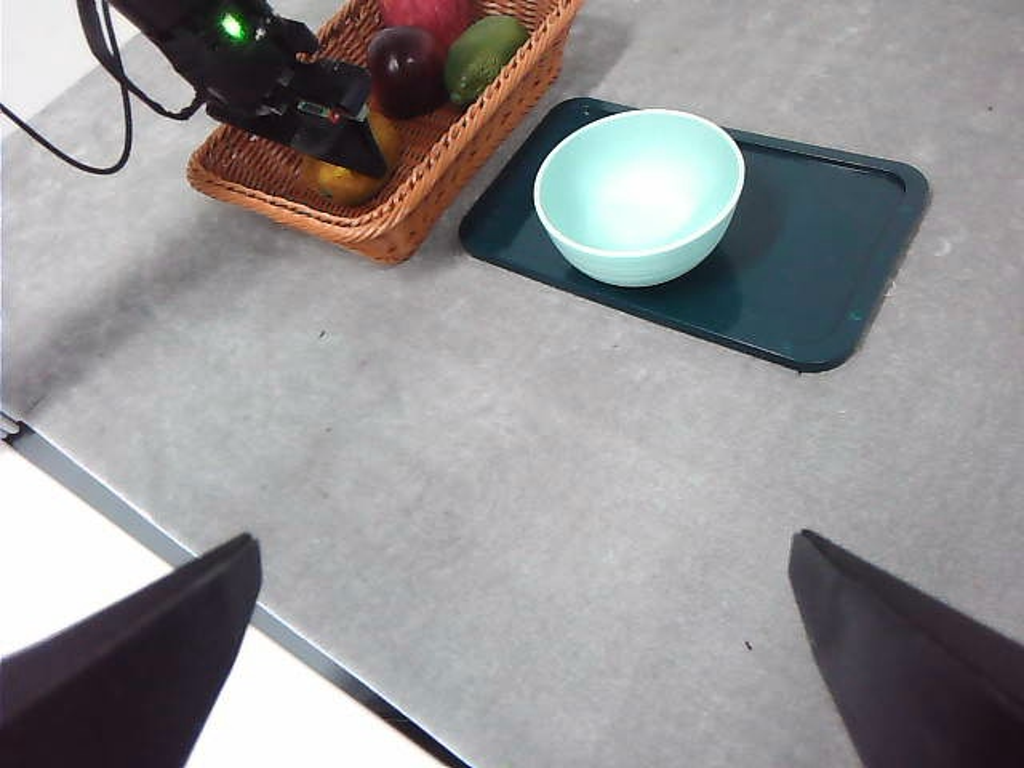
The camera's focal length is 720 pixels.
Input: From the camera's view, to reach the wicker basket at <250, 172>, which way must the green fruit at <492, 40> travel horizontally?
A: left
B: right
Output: A
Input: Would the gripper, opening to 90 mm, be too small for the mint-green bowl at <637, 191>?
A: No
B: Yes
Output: B
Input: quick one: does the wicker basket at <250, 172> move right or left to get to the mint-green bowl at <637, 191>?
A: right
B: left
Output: A
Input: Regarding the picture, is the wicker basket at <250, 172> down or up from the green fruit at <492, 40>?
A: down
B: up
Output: A
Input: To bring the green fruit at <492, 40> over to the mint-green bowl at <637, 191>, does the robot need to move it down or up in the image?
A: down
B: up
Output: A
